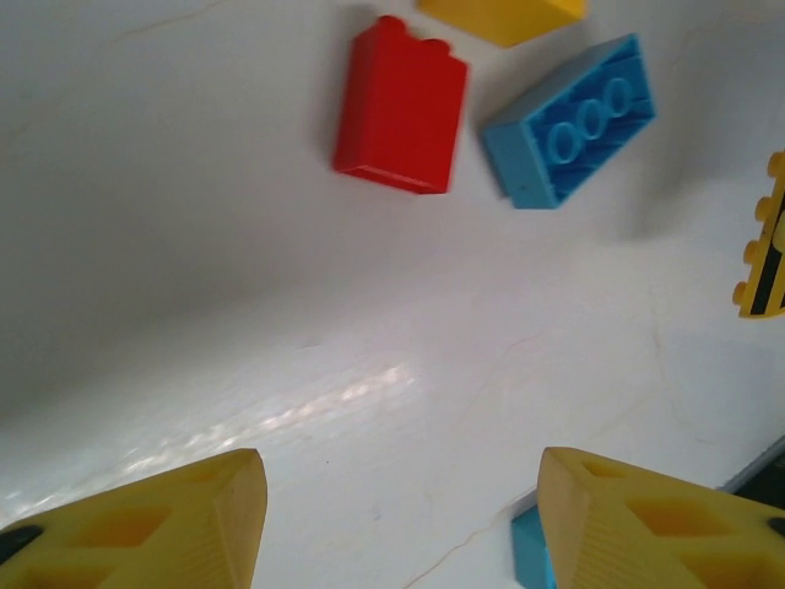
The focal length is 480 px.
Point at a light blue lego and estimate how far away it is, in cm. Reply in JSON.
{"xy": [570, 123], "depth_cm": 15.8}
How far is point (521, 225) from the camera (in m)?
0.180
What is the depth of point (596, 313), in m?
0.213
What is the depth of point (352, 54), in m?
0.134
